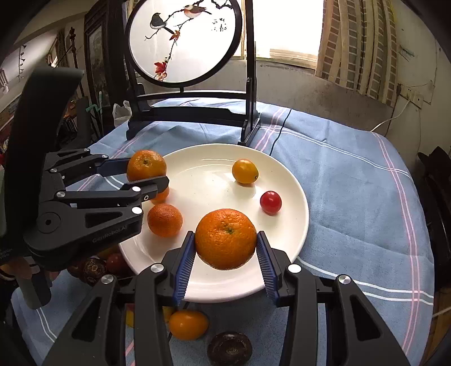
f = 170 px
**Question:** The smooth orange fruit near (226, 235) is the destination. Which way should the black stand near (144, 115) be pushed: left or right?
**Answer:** Right

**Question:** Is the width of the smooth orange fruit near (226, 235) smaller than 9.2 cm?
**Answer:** Yes

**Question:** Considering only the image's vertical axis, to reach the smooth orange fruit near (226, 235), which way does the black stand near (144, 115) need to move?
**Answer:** Down

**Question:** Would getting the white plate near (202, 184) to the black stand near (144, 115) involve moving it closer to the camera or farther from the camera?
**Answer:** Farther

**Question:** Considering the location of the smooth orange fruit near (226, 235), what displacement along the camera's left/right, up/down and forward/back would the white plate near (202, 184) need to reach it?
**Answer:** Right 3.8 cm, down 3.9 cm, back 17.1 cm

